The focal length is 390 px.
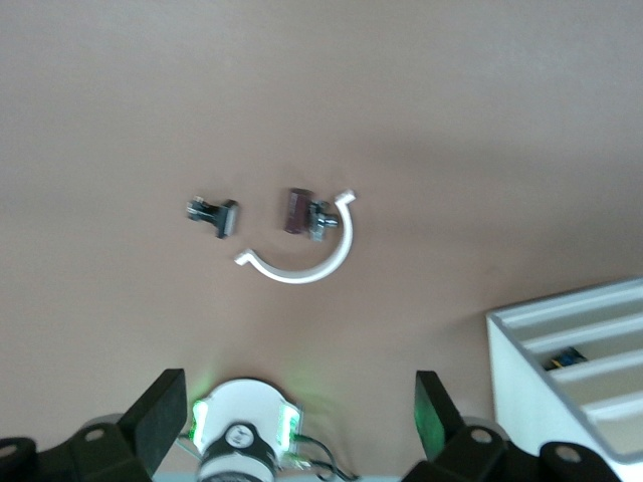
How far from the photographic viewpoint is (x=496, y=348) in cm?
63.7

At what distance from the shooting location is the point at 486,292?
651mm

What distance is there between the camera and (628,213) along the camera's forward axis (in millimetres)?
609

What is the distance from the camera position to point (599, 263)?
0.643m

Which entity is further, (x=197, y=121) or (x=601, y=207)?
(x=601, y=207)

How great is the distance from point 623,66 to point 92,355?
2.983 feet

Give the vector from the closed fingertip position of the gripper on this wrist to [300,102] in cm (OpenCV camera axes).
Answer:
(-2.1, -25.0, 34.7)

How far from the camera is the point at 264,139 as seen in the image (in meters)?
0.527

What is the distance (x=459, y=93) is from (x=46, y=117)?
0.542 m

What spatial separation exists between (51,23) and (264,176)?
0.304 m

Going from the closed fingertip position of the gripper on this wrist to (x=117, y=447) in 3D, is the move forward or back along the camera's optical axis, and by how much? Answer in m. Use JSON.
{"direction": "back", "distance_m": 0.065}

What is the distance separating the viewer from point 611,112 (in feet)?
1.779

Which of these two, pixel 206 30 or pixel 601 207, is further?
pixel 601 207

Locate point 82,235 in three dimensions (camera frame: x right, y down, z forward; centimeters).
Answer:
(-35.4, -1.4, 56.6)

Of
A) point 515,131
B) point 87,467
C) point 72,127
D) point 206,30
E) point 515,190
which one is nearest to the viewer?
point 87,467

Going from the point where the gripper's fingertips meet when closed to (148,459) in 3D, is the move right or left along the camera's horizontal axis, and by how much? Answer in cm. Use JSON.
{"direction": "left", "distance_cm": 4.6}

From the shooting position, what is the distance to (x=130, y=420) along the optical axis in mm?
115

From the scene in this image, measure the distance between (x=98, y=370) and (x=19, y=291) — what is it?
17.9cm

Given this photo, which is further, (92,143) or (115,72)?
(92,143)

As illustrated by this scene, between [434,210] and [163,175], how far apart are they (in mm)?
394

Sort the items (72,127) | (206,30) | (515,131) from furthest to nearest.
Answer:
(515,131), (72,127), (206,30)

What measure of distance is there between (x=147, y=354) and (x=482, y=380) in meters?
0.608

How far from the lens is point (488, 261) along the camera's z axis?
0.626m

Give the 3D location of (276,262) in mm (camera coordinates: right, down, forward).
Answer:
(-74, 27, 603)

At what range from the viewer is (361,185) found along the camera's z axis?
22.13 inches

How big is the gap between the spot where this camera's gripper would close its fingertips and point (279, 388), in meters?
0.581

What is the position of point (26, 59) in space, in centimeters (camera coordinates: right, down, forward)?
(-36.3, -22.6, 47.1)
